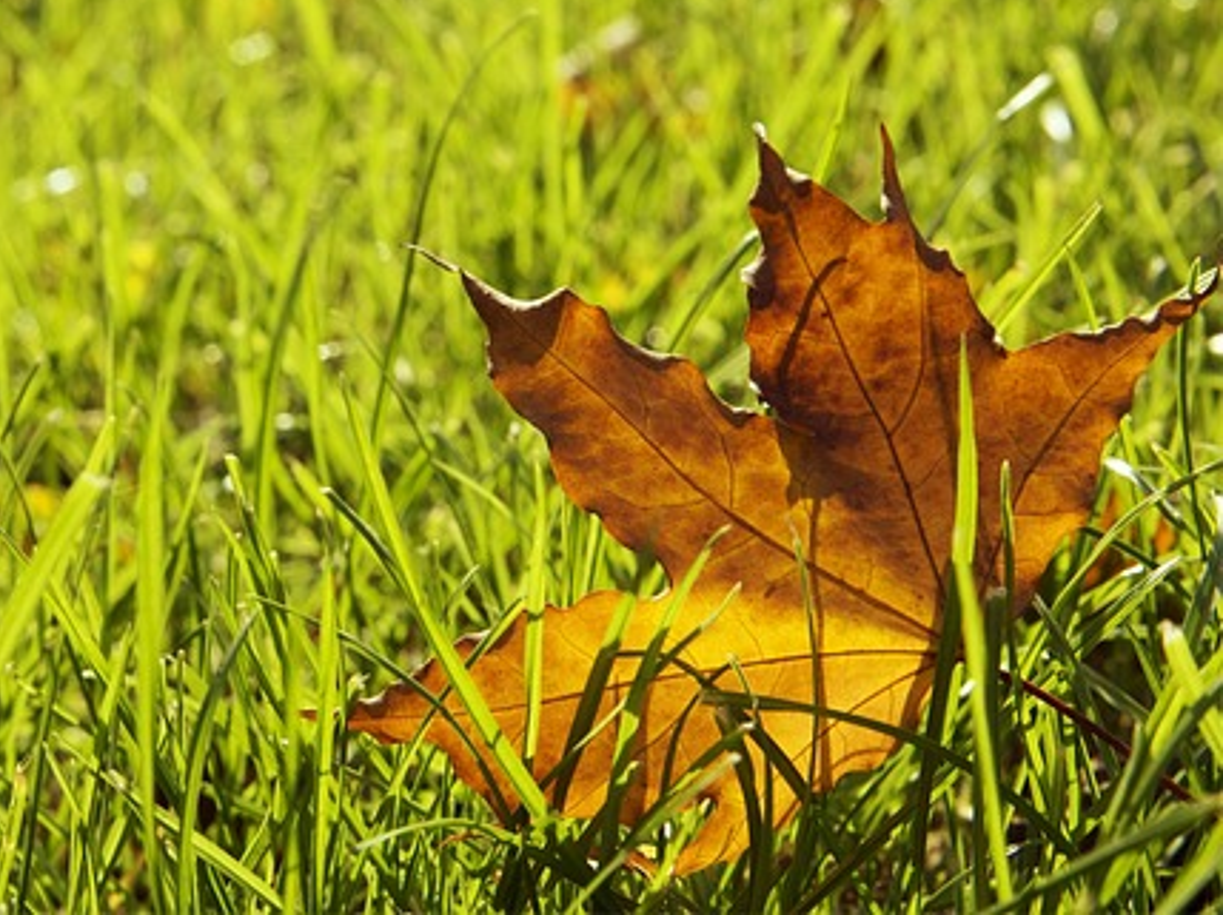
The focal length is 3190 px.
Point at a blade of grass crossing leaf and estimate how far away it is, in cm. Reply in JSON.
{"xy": [979, 645], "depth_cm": 45.2}
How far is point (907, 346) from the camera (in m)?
0.51
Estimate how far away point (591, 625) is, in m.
0.51
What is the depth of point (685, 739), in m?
0.53
